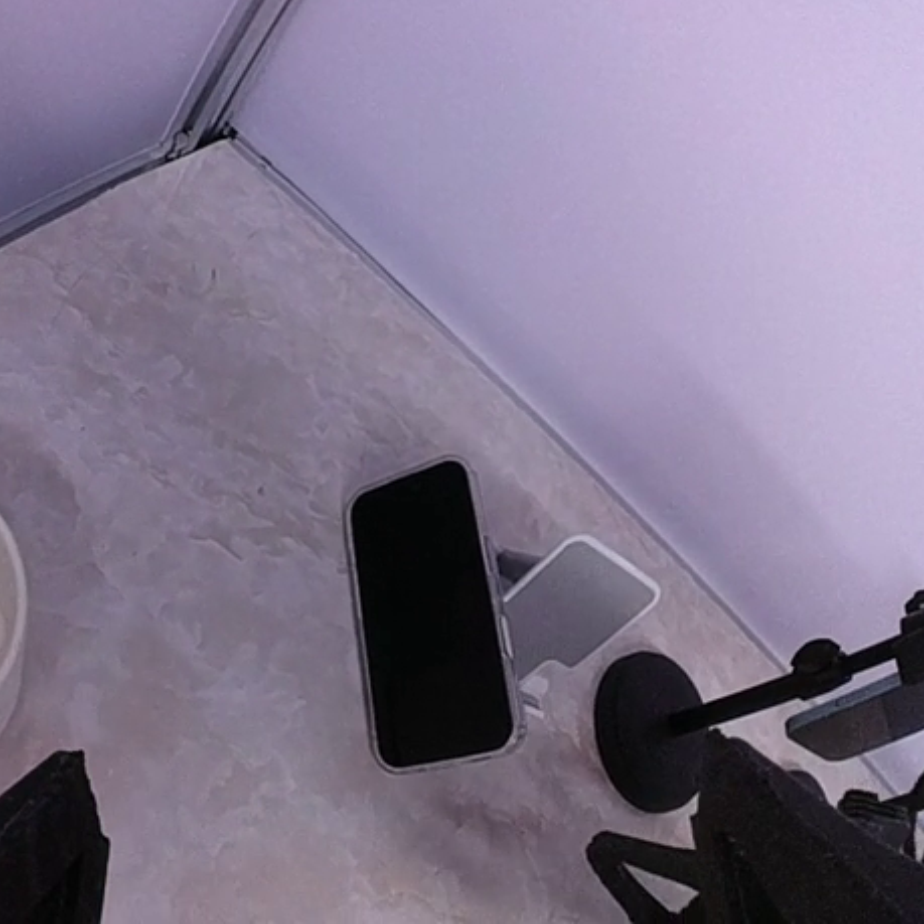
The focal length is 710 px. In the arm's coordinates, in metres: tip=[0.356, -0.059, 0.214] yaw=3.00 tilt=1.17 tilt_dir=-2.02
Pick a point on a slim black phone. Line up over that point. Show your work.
Slim black phone: pixel (441, 701)
Going straight down, the gripper lands at: (93, 832)
Error right in the image ~ 0.141 m
Error up in the image ~ 0.070 m
Image right, in the arm's axes = (cos(yaw), sin(yaw)) = (cos(3.00), sin(3.00)) = (-0.990, 0.141)
Image up, in the arm's axes = (-sin(yaw), cos(yaw)) = (-0.141, -0.990)
Move = error right * image right + error up * image up = 0.141 * (-0.990, 0.141) + 0.070 * (-0.141, -0.990) = (-0.149, -0.049) m
Goal = tip + move = (0.356, -0.059) + (-0.149, -0.049) = (0.207, -0.108) m
Length of the move = sqrt((-0.149)**2 + (-0.049)**2) = 0.157 m
Lined up to begin with (within 0.02 m)? 0.157 >= 0.02, so no
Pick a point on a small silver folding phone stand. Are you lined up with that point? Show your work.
Small silver folding phone stand: pixel (572, 596)
Going straight down, the gripper lands at: (93, 832)
Error right in the image ~ 0.185 m
Error up in the image ~ 0.113 m
Image right, in the arm's axes = (cos(yaw), sin(yaw)) = (cos(3.00), sin(3.00)) = (-0.990, 0.141)
Image up, in the arm's axes = (-sin(yaw), cos(yaw)) = (-0.141, -0.990)
Move = error right * image right + error up * image up = 0.185 * (-0.990, 0.141) + 0.113 * (-0.141, -0.990) = (-0.199, -0.086) m
Goal = tip + move = (0.356, -0.059) + (-0.199, -0.086) = (0.157, -0.145) m
Length of the move = sqrt((-0.199)**2 + (-0.086)**2) = 0.217 m
Lined up (within 0.02 m)? 0.217 >= 0.02, so no
